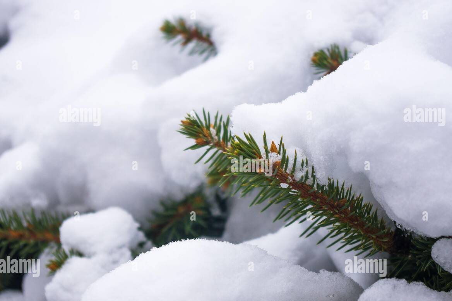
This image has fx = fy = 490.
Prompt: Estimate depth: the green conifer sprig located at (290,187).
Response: 9.0 inches

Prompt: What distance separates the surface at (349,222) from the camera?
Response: 9.3 inches

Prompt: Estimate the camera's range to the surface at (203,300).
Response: 8.8 inches

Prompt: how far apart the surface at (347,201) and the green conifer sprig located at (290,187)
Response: 1.1 inches

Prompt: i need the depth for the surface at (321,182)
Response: 9.1 inches

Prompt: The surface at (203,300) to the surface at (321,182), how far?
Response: 3.1 inches

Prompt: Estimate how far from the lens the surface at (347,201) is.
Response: 9.1 inches

